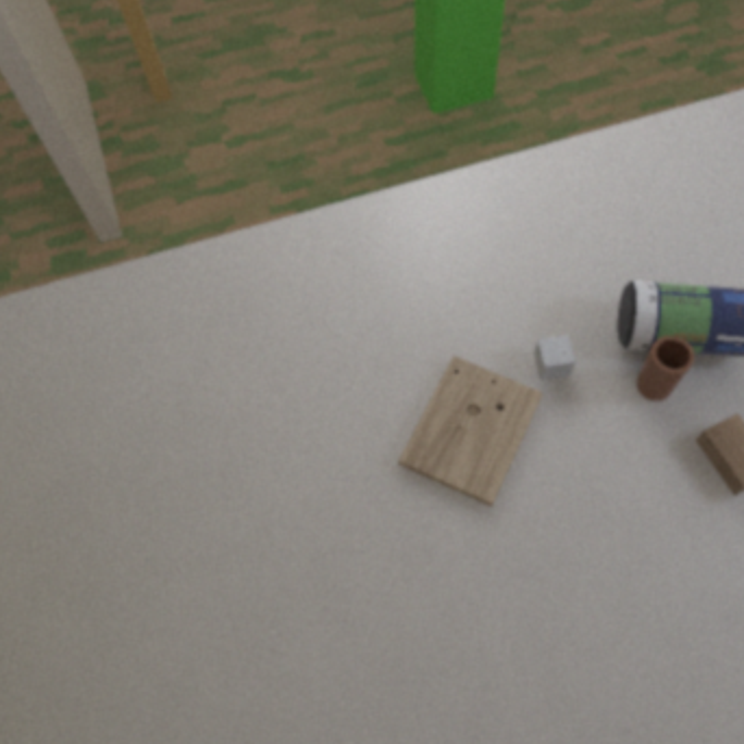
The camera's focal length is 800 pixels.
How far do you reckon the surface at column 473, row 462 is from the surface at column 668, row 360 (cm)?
roughly 21 centimetres
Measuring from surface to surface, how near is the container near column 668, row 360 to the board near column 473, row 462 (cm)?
roughly 9 centimetres
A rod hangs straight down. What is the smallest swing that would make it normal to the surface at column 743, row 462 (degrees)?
roughly 1°
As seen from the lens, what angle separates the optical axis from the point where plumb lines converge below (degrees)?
roughly 27°
